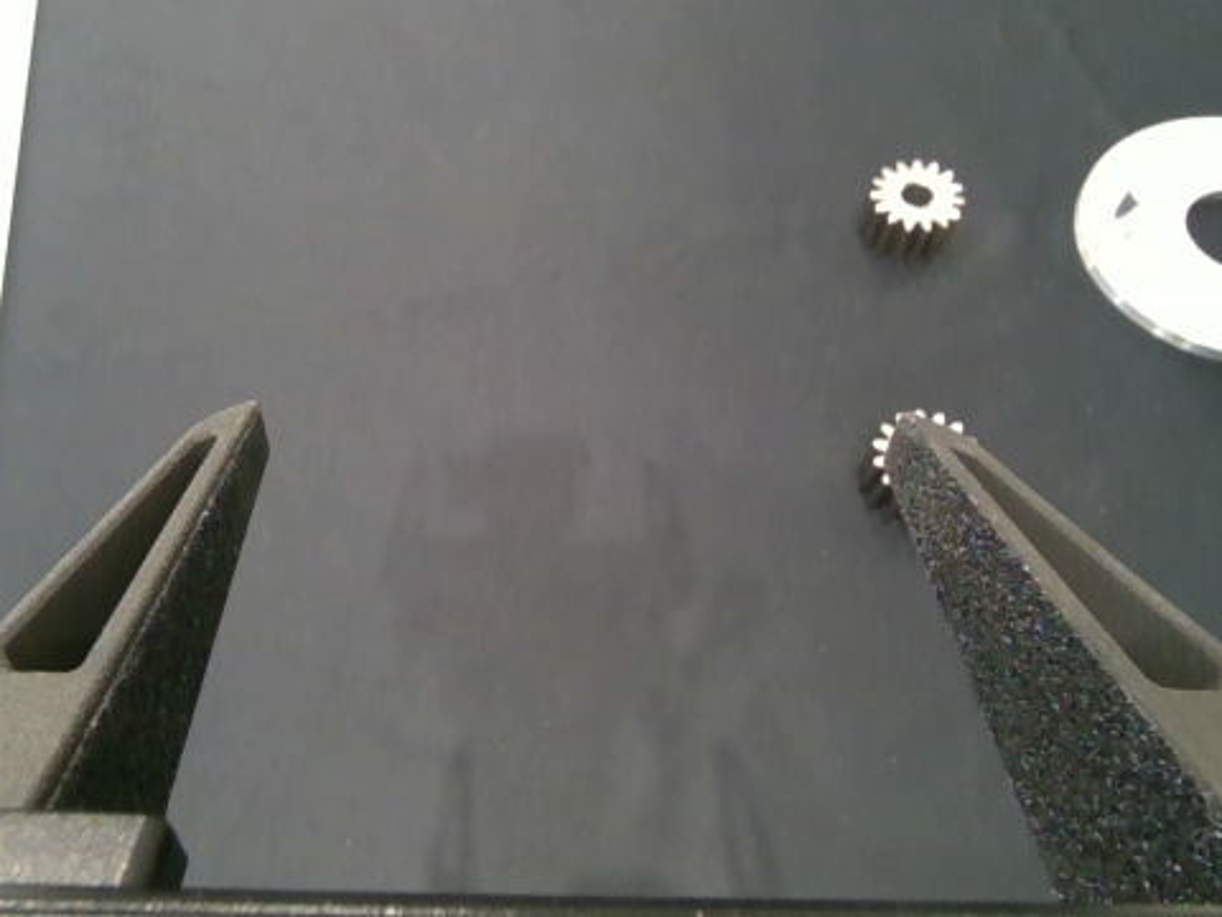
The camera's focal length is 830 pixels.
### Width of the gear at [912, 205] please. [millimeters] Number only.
41

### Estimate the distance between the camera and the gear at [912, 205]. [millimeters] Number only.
384

